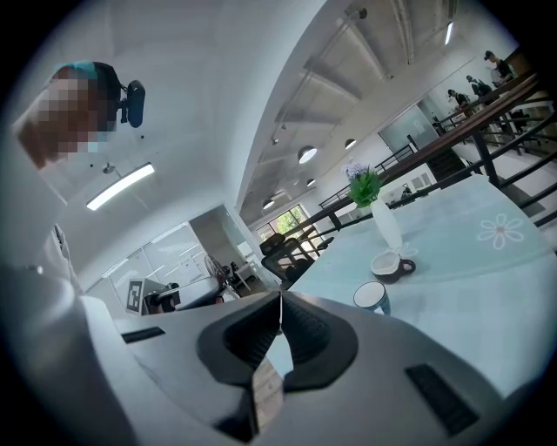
Q: Can you tell me whether the surface at (178,145) or the surface at (348,287) is closer to the camera?
A: the surface at (348,287)
Q: the depth at the surface at (186,226)? Give it in m.
A: 2.46 metres
Q: Tell me the distance between the camera and the surface at (160,221). Give it in m.
A: 2.24 metres
Q: Quick one: depth of the surface at (316,181)? Give it in m.
A: 6.59 metres
Q: Looking at this photo, what's the depth of the surface at (369,172)? Give it in m.
A: 0.39 metres
Q: depth from camera for the surface at (264,140)
Give it in m.
A: 1.54 metres
